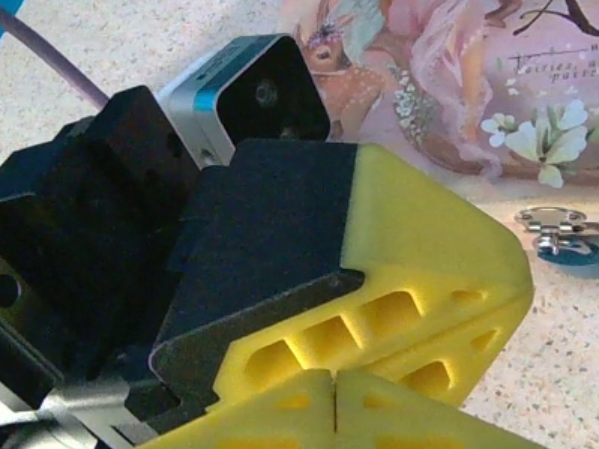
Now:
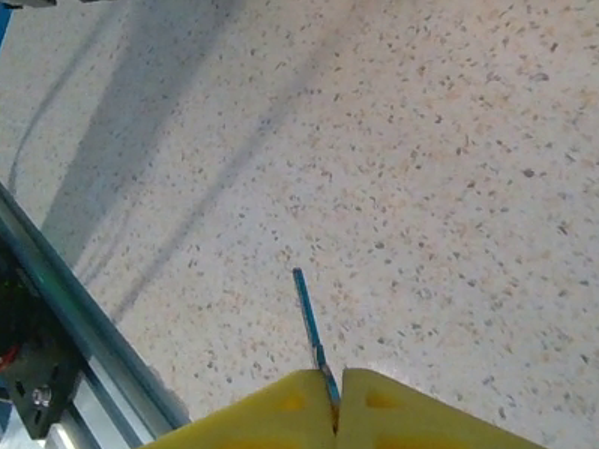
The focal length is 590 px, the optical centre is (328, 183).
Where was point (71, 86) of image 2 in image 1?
hidden
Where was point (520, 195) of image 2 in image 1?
[597, 358]
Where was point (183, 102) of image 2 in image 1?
hidden
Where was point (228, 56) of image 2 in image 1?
hidden
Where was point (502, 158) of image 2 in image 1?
[579, 322]
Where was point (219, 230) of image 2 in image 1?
hidden
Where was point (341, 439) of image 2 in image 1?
on the gripper
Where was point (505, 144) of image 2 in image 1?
[581, 310]
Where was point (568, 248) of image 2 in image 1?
out of view
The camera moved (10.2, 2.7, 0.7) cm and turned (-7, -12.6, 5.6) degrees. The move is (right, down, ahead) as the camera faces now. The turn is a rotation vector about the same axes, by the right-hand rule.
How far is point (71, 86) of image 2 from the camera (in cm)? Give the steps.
In image 1: hidden, so can't triangulate
Depth by eye ~ 47.1 cm
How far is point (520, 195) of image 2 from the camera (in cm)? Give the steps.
In image 1: (597, 358)
Lens distortion: small
Without the rotation = (597, 358) rotated by (7, 12.6, -5.6) degrees = (778, 264)
Shift in x = 778 - 520 = 258 px
Pixels from centre = 778 - 328 = 450 px
Depth = (focal length * move right - pixels from centre * move ahead) / shift = (590 * 10.2 - 450 * 0.7) / 258 = (6018 - 315) / 258 = 5703 / 258 = 22.1 cm
